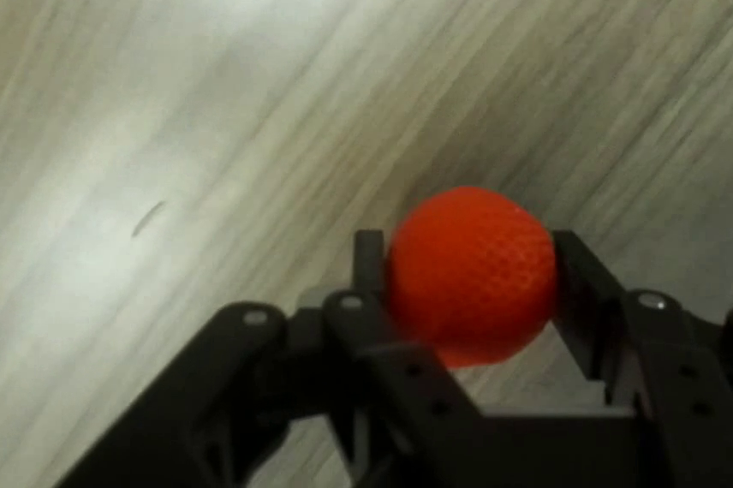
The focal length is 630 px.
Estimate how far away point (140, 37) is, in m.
0.182
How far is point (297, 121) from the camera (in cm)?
18.3
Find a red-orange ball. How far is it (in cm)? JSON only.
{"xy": [473, 285], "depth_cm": 14.2}
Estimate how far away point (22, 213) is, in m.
0.195
